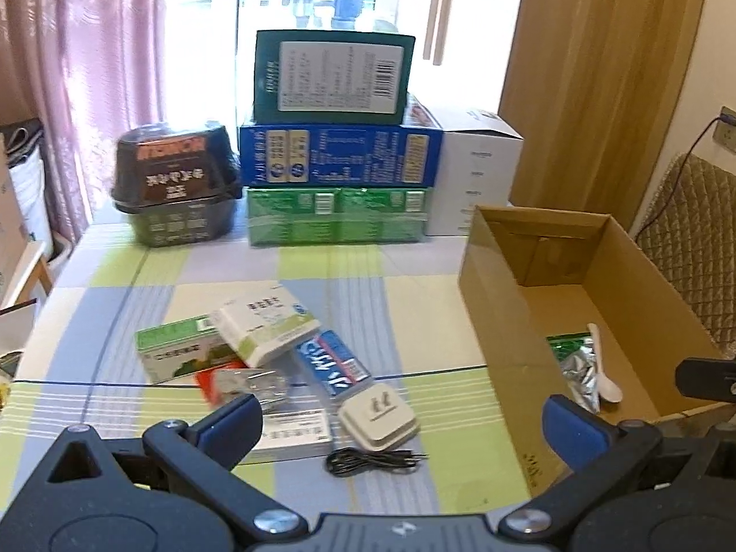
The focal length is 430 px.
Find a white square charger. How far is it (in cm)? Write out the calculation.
Pixel: (378, 415)
Edges: (362, 390), (394, 447)
Size in pixels = sqrt((394 - 362)^2 + (447 - 390)^2) = 65 px
Actual size: about 6.3 cm
Distance from the camera = focal length * actual size / size in pixels = 430 * 6.3 / 65 = 41.7 cm
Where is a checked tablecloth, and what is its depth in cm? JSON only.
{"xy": [355, 284], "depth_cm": 57.0}
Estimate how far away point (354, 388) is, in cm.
41.2
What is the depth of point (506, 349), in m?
0.426
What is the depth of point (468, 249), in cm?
54.7
